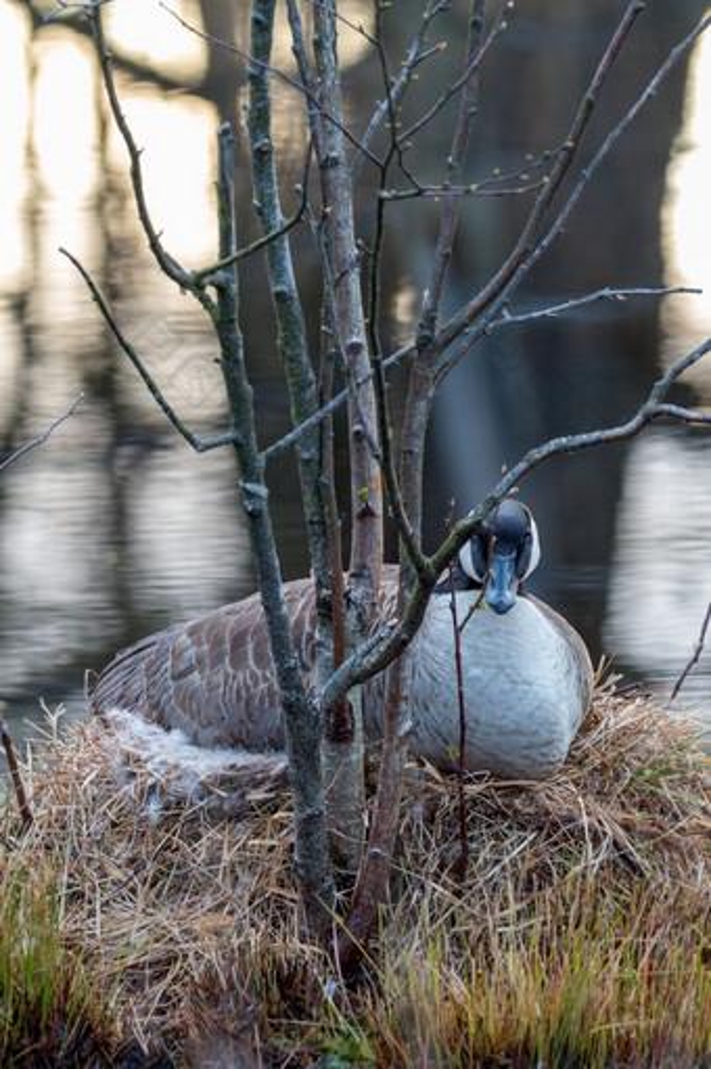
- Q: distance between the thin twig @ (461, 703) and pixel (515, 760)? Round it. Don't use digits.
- nineteen centimetres
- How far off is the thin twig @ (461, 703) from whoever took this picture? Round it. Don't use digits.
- two hundred thirteen centimetres
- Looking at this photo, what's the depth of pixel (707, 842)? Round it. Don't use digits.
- two hundred thirty-five centimetres
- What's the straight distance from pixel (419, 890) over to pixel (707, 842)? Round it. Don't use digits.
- thirty-six centimetres
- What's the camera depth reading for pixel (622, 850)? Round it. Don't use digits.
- two hundred twenty-seven centimetres
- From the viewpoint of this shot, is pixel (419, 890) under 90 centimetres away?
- no
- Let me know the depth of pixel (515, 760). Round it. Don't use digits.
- two hundred twenty-nine centimetres
